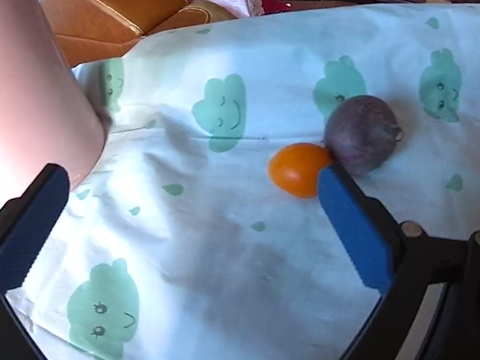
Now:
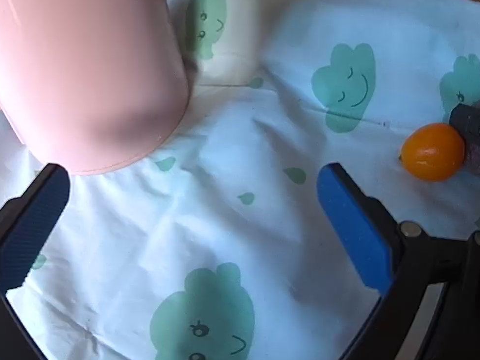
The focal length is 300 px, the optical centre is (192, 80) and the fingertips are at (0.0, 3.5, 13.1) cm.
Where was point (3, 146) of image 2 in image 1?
out of view
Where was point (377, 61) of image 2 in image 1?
[247, 86]
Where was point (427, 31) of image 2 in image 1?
[291, 47]
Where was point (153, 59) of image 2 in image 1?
[64, 117]
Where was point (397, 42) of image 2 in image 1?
[264, 65]
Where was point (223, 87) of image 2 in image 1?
[128, 131]
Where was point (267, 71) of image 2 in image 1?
[159, 113]
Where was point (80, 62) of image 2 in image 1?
[11, 126]
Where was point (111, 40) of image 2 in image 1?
[30, 108]
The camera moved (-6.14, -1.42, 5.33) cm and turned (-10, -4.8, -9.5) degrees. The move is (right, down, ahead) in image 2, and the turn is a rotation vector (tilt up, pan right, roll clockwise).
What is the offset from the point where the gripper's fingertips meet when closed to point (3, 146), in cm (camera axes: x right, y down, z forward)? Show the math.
Match in image 1: out of view, so can't triangulate
Estimated depth ≈ 19.7 cm
Right of the camera ≈ -14.8 cm
Down from the camera ≈ 5.1 cm
Offset = (right, down, depth) − fingertips = (-14.8, 5.1, 19.7) − (0.0, 3.5, 13.1) = (-14.8, 1.6, 6.6) cm
If I closed now, would that point be between the fingertips? no
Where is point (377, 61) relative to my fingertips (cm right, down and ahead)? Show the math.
Match in image 1: (247, 86)
Lens distortion: too large to triangulate
Estimated depth ≈ 17.5 cm
Right of the camera ≈ 12.6 cm
Down from the camera ≈ -1.3 cm
Offset = (right, down, depth) − fingertips = (12.6, -1.3, 17.5) − (0.0, 3.5, 13.1) = (12.6, -4.8, 4.4) cm
If I closed now, would that point be between the fingertips? no
